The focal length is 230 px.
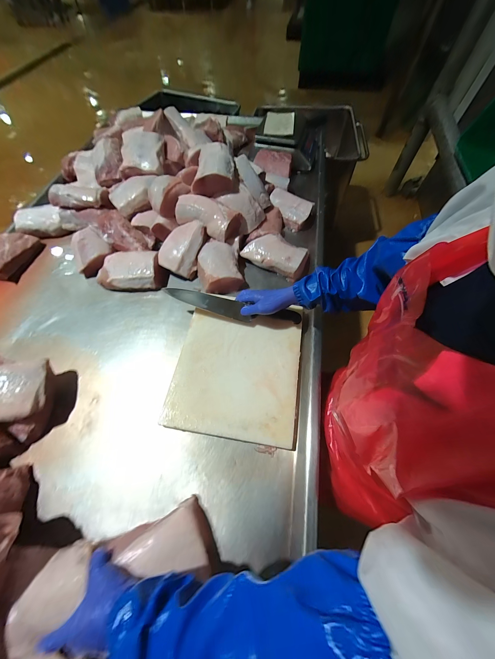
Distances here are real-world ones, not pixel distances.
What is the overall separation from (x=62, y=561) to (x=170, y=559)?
17.9cm

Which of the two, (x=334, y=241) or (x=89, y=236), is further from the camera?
(x=334, y=241)

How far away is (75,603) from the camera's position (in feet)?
1.136

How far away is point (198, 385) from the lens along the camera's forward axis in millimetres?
559

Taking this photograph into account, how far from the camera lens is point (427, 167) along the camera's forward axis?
1857 mm

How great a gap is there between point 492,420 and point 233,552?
50.5cm

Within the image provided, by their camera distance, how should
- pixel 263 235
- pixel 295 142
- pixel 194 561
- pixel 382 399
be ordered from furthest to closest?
pixel 295 142 → pixel 263 235 → pixel 194 561 → pixel 382 399

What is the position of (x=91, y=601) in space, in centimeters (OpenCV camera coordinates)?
(-22.7, 39.7, 33.9)

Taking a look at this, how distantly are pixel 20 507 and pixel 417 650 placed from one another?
62.6 cm

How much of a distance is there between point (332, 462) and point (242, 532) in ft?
0.781

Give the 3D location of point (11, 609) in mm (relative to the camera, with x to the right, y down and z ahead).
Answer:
(-363, 432, 359)

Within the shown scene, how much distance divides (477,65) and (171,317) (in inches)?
104.04

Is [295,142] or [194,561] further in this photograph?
[295,142]

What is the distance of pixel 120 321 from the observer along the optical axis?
0.677m

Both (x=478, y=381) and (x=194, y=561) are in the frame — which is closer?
(x=478, y=381)

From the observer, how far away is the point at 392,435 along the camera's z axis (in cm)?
18.1

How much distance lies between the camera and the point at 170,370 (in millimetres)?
609

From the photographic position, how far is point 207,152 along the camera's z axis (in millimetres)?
707

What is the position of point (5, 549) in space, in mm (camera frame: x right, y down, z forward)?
(-367, 333, 353)

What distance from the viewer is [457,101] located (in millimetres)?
1706

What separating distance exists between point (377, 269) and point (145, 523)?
2.064 ft

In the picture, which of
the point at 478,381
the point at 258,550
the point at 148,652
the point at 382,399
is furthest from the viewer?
the point at 258,550

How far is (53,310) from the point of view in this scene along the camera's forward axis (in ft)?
2.294
